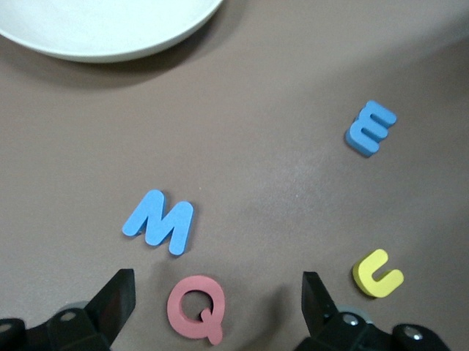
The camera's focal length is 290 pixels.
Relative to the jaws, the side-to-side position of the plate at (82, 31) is 10 centimetres left.
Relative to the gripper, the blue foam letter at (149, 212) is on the left.
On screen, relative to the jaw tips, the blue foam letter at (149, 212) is higher.
